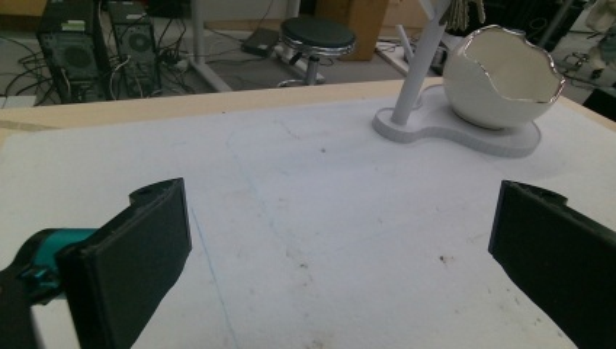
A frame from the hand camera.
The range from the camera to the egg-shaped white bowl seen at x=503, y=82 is 43.5 cm.
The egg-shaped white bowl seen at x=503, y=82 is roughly 12.5 cm across.
